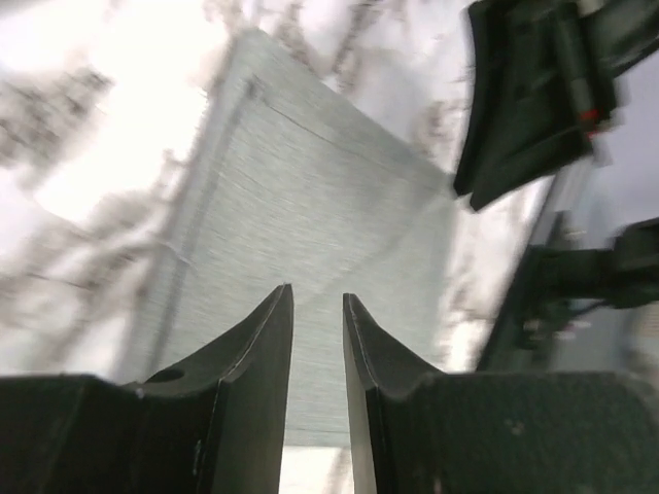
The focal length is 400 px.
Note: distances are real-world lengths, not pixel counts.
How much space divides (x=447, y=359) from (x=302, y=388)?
0.17 meters

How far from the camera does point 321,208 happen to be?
0.29 m

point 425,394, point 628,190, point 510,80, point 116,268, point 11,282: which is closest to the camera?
point 425,394

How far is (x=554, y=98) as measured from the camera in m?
0.23

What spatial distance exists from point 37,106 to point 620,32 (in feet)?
0.98

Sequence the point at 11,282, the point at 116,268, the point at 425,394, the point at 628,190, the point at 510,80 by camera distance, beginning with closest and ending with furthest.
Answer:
the point at 425,394 < the point at 11,282 < the point at 116,268 < the point at 510,80 < the point at 628,190

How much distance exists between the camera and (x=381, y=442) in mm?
53

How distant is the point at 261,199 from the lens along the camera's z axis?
0.864 ft

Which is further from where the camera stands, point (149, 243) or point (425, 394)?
point (149, 243)

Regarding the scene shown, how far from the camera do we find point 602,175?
686 millimetres

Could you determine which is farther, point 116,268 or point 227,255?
point 227,255

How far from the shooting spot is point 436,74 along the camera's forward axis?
399 mm

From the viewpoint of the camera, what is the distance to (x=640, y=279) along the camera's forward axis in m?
0.42

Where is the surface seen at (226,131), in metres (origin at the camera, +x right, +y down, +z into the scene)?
(-0.066, -0.075, 0.251)

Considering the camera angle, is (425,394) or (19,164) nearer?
(425,394)

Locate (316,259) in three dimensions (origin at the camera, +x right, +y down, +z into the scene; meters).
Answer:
(-0.011, 0.006, 0.289)

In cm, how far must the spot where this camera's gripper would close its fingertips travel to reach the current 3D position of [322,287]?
14.2

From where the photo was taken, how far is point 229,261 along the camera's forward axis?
9.71 inches

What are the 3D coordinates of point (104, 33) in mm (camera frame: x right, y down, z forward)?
(-120, -115, 210)

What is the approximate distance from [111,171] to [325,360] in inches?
7.13

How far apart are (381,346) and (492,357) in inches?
15.15

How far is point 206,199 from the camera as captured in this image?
0.24 meters

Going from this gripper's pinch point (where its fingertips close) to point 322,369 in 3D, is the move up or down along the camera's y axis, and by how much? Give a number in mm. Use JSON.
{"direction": "down", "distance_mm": 65}

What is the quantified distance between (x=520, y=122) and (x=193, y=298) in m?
0.22

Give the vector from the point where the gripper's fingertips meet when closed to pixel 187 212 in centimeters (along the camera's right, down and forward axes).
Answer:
(-7.7, -4.1, 8.3)

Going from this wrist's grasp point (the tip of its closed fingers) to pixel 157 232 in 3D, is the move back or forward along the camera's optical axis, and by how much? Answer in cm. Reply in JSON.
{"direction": "forward", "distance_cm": 7.2}

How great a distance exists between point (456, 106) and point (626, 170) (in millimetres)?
457
